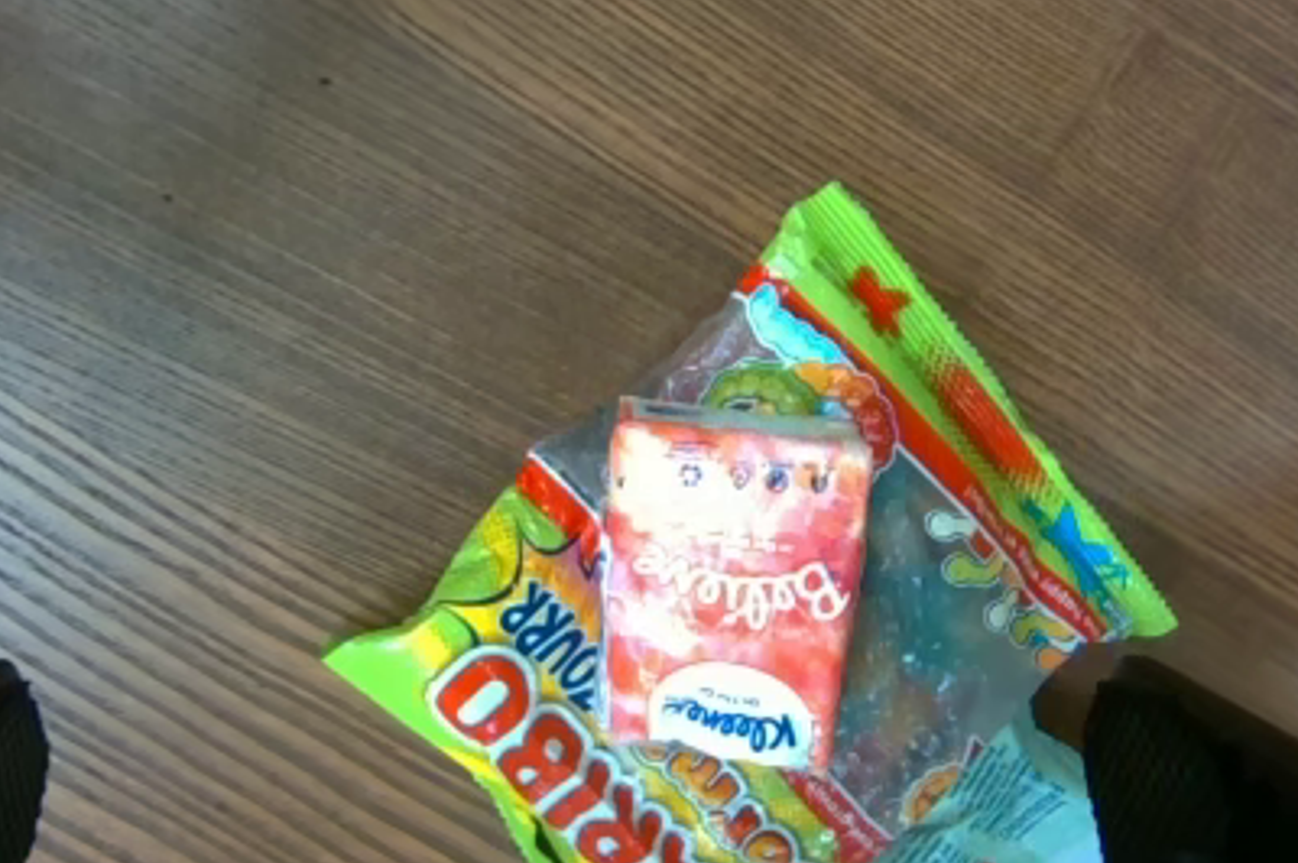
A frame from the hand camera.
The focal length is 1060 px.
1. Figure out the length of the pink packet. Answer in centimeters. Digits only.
7
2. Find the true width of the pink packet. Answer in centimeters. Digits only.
5
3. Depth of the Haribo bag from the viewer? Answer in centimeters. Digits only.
24
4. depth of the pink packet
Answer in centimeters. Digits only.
21
